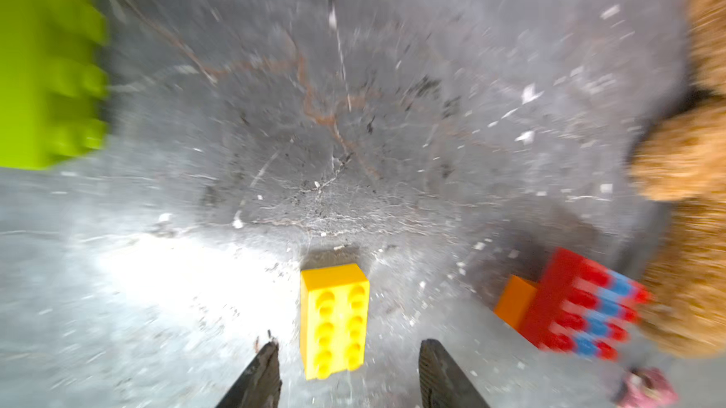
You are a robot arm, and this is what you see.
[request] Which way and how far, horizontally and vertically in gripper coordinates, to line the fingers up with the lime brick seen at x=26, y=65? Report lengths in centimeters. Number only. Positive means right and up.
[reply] (-8.3, 8.5)
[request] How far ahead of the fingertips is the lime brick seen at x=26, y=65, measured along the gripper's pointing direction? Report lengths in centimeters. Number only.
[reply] 1.6
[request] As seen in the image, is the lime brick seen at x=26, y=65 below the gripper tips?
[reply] no
